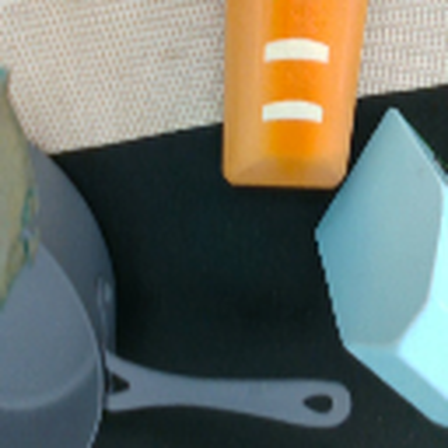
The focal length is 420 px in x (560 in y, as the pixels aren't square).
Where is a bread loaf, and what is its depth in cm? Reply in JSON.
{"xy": [295, 89], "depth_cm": 14.5}
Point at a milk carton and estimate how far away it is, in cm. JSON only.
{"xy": [393, 264], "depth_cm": 14.1}
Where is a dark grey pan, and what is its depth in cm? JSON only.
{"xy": [43, 341], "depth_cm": 19.7}
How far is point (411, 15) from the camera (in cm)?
15.7
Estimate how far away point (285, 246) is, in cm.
18.9
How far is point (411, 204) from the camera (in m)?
0.14
